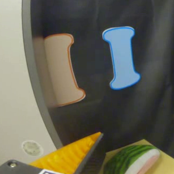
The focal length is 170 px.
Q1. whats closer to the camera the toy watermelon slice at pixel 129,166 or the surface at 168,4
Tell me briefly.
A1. The toy watermelon slice at pixel 129,166, it seems.

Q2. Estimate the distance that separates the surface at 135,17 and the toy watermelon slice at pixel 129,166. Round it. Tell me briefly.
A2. Looks like 67 centimeters.

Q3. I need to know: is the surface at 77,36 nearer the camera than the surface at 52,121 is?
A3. no

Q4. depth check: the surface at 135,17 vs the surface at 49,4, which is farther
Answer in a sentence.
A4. That would be the surface at 135,17.

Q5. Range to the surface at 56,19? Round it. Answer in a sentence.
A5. The depth is 60 centimeters.

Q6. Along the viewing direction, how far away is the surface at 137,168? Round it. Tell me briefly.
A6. 46 centimeters, roughly.

